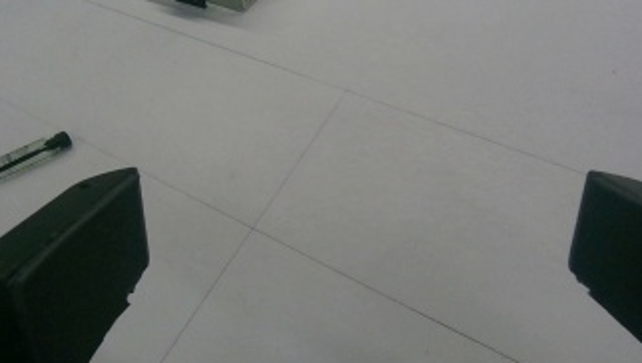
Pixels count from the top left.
<question>Is pixel [20, 18] nearer to the camera than pixel [421, 176], or the other way round?
[1] pixel [421, 176]
[2] pixel [20, 18]</question>
<answer>1</answer>
<question>Which has the lower depth value, pixel [36, 82] or pixel [46, 152]?
[1] pixel [46, 152]
[2] pixel [36, 82]</question>
<answer>1</answer>
<question>Give the depth of pixel [399, 66] relative to the camera.
[1] 243mm
[2] 428mm</question>
<answer>1</answer>
<question>Estimate, in the real 3D scene, the distance from pixel [421, 176] to pixel [46, 152].
[1] 116mm
[2] 190mm</question>
<answer>2</answer>
<question>Give me the direct distance from pixel [36, 82] to pixel [44, 44].
[1] 68mm
[2] 35mm
[3] 18mm</question>
<answer>2</answer>
<question>I want to know how far pixel [577, 340] is from the camera.
[1] 252mm
[2] 165mm</question>
<answer>2</answer>
<question>Less than 500mm between the lens and pixel [44, 44]?
[1] No
[2] Yes</question>
<answer>2</answer>
